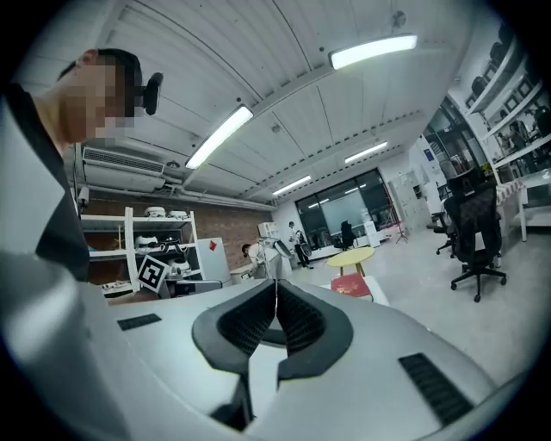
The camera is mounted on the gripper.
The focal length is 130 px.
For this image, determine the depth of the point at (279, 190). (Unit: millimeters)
3811 mm

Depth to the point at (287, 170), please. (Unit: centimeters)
337.1 cm

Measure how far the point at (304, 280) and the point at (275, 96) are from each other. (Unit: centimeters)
380.1 cm

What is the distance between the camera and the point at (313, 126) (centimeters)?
210.1 cm

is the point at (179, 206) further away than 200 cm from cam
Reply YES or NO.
YES

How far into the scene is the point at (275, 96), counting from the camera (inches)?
50.8 in

